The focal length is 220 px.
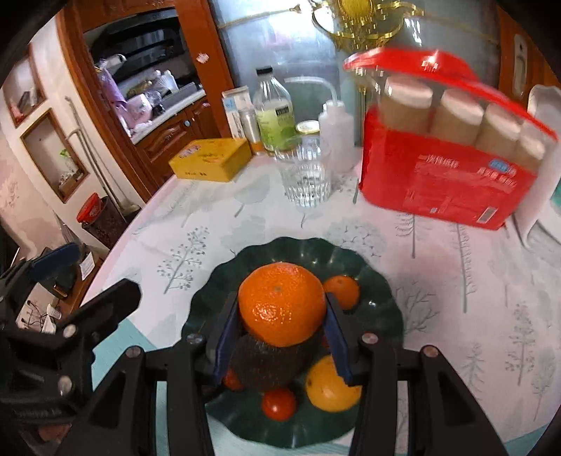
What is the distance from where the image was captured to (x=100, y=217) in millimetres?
912

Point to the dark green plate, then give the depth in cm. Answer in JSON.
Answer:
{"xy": [382, 288], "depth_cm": 21.2}

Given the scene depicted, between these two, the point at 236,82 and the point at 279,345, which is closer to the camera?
the point at 279,345

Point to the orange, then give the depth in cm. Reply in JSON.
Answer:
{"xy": [281, 303], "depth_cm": 9.7}

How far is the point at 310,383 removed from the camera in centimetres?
15.5

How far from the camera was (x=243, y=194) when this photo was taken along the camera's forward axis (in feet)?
1.25

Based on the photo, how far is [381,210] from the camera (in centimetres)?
30.6

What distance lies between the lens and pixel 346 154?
1.135 ft

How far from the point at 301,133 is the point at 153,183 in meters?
1.05

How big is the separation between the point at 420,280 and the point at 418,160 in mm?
148

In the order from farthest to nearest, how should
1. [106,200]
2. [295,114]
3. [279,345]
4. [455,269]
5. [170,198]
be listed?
[106,200] > [170,198] > [295,114] > [455,269] > [279,345]

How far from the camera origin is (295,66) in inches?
13.93

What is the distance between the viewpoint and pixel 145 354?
2.55 inches

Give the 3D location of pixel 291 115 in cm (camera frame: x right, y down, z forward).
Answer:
(2.0, -24.4, 36.6)

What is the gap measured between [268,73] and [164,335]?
456 mm

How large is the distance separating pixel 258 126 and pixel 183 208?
0.23 meters

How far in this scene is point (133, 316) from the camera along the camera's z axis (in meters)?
0.27

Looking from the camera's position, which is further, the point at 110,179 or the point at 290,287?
the point at 110,179

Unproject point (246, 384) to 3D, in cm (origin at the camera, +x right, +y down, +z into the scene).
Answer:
(-3.2, 13.1, 16.2)
